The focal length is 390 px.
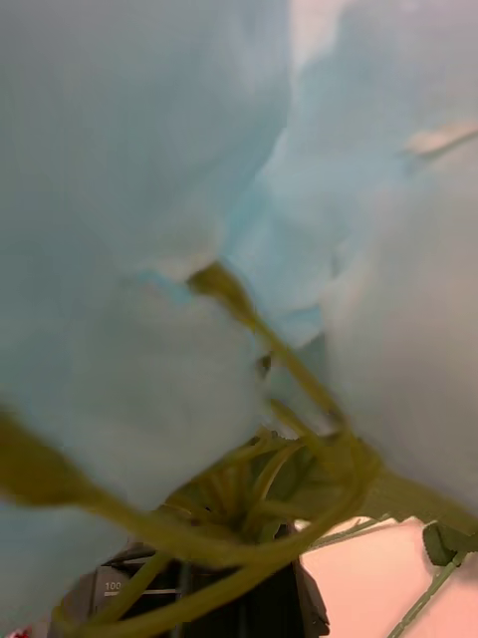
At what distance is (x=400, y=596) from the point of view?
34.1cm

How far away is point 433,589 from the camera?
33.4 centimetres

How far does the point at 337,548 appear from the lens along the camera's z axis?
40.1cm

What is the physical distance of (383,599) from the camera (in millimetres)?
345

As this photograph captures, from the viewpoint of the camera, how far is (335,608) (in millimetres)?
356

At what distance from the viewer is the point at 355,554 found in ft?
1.274

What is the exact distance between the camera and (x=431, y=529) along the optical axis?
0.367 m

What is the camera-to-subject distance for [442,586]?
0.333 m

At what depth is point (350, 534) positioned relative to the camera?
40.7cm
